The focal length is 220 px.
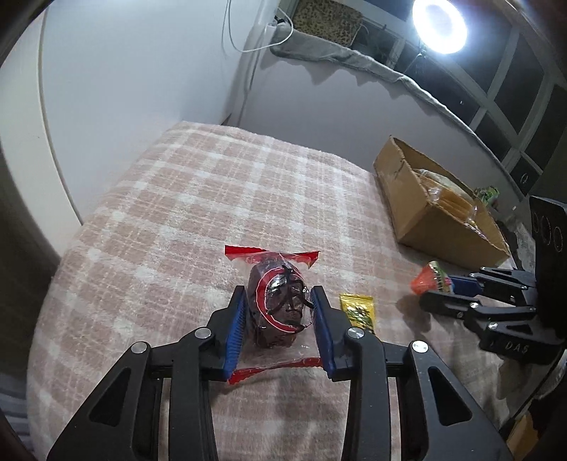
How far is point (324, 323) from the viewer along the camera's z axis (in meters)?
0.084

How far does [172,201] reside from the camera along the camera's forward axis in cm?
16.5

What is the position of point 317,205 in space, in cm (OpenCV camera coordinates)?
(3.8, -3.0, 21.4)

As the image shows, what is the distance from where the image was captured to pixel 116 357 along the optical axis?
0.083 metres

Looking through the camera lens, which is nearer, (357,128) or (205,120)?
(205,120)

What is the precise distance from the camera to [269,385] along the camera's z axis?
10.2 centimetres

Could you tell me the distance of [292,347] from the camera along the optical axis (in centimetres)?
11.2

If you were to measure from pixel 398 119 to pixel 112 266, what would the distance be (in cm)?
79.2

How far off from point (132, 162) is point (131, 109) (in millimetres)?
59

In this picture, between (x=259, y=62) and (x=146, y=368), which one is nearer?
(x=146, y=368)

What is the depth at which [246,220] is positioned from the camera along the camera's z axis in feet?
0.578

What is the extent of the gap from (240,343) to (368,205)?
0.699 feet

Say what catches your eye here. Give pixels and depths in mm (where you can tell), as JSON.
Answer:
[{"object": "checked blanket", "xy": [170, 198], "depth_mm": 167}, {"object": "bright ring lamp", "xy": [439, 25]}]

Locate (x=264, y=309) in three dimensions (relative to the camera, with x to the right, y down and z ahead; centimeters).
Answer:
(-0.7, 3.4, 9.7)

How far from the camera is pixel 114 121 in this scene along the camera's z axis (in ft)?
0.440

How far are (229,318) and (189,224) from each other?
9.6 cm

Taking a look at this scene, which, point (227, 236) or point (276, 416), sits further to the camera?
point (227, 236)

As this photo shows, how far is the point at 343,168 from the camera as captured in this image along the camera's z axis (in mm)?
276
